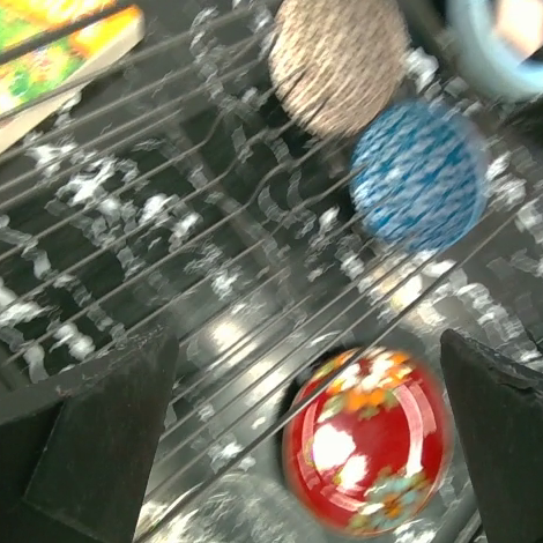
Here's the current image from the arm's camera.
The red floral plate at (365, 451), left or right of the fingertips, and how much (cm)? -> Right: 4.4 centimeters
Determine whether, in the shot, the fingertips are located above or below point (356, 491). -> Above
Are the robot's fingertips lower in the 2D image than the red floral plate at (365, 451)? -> No
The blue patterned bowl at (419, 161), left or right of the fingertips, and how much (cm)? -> Right: 8.1 centimeters
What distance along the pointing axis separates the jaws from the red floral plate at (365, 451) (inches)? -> 2.4 inches
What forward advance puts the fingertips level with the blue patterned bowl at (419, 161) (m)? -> 0.220 meters
